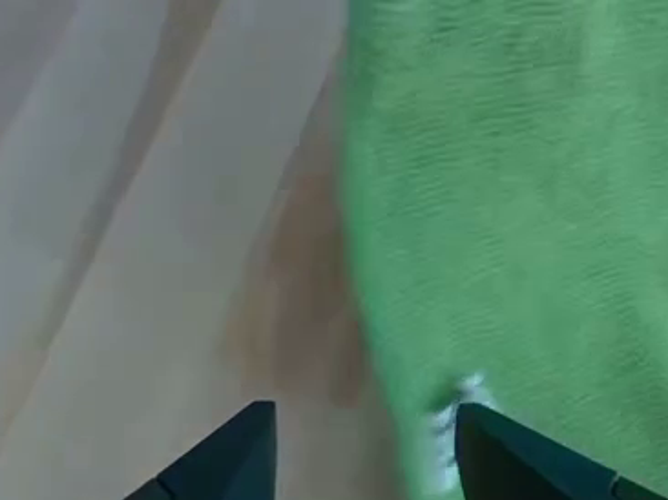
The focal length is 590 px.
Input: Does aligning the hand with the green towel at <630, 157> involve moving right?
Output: yes
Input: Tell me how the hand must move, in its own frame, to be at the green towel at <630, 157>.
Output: right by 7.8 cm / up by 4.2 cm / forward by 8.2 cm
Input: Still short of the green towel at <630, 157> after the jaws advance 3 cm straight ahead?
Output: yes
